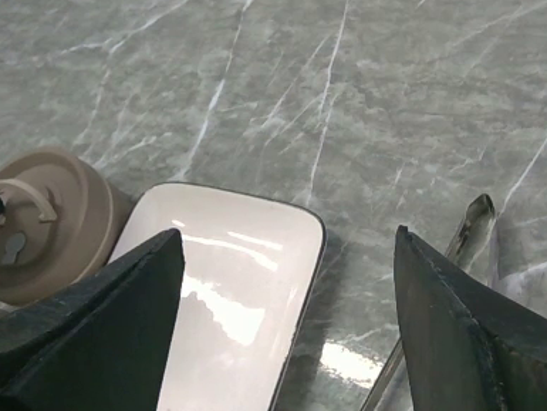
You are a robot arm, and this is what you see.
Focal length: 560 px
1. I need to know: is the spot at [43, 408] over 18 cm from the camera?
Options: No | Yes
No
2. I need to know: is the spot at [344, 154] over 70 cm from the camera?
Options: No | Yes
No
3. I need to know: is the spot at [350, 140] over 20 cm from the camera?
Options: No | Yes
Yes
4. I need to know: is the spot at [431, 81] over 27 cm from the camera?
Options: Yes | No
Yes
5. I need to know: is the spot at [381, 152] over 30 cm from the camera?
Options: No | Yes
Yes
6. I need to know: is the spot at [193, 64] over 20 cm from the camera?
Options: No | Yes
Yes
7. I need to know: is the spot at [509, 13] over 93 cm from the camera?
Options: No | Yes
No
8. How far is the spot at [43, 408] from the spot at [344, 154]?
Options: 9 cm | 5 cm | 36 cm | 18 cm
36 cm
